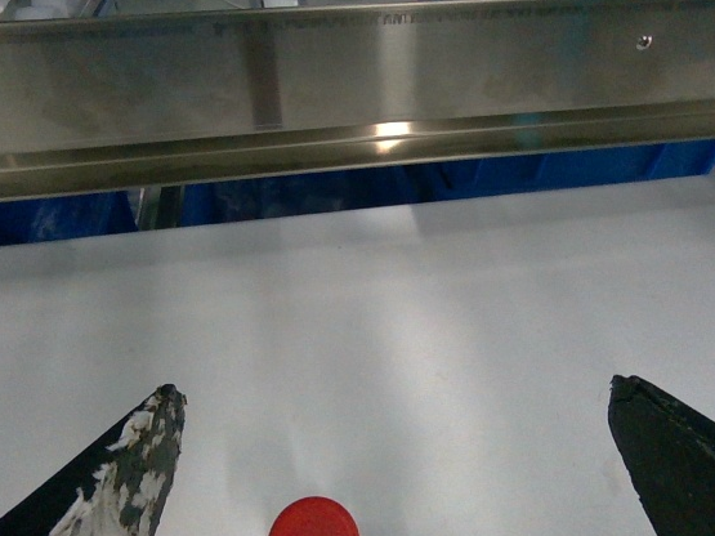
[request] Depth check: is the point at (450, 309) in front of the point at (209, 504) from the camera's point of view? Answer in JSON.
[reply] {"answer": false}
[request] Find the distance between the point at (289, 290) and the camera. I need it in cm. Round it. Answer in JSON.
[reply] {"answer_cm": 37}
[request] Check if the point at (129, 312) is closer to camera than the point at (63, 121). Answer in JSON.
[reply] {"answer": false}
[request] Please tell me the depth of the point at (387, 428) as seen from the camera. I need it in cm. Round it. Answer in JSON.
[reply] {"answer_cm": 31}
